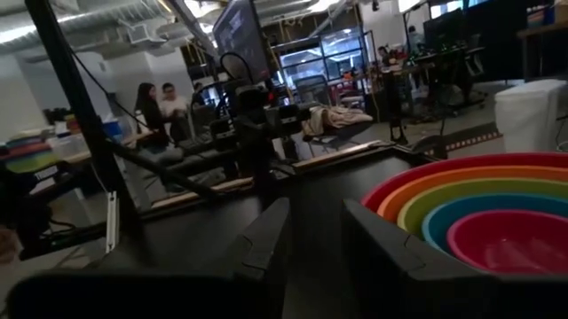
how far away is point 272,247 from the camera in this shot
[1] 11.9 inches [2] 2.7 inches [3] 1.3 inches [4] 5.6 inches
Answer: 2
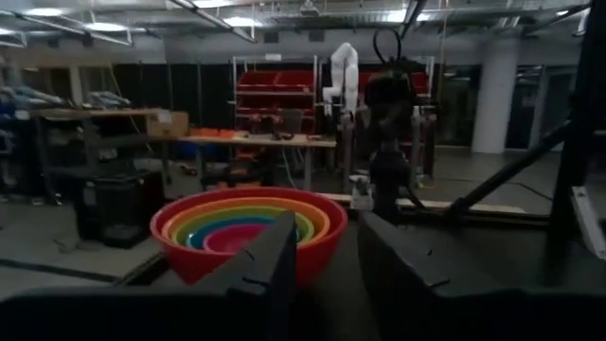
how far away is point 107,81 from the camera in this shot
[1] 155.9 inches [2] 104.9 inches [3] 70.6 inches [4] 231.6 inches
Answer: 1
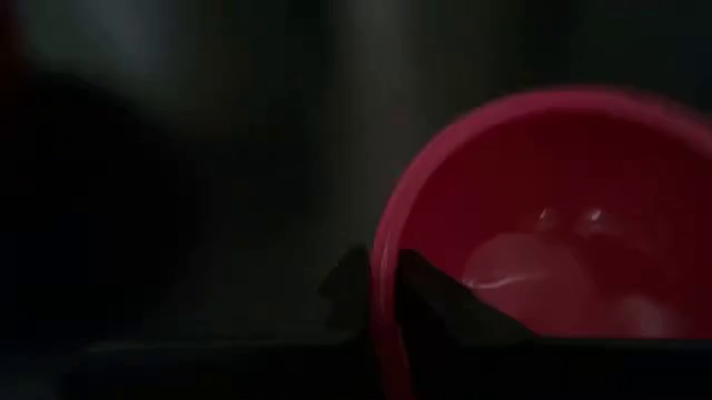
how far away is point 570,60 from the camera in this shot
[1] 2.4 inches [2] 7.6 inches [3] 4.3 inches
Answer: 2
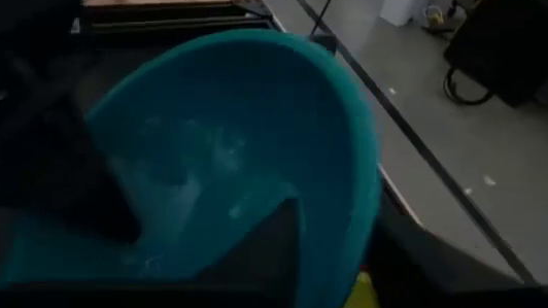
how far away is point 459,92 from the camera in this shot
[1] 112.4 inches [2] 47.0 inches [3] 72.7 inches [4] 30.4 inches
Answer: 3
